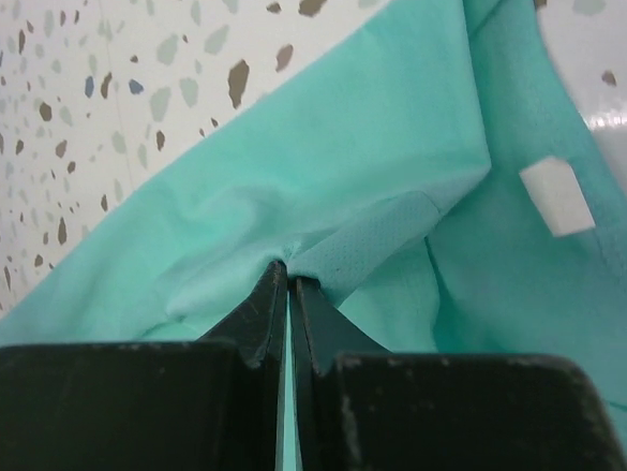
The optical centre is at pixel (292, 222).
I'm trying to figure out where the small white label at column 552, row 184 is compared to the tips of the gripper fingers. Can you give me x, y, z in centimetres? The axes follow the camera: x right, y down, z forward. (9.3, -3.1, -0.2)
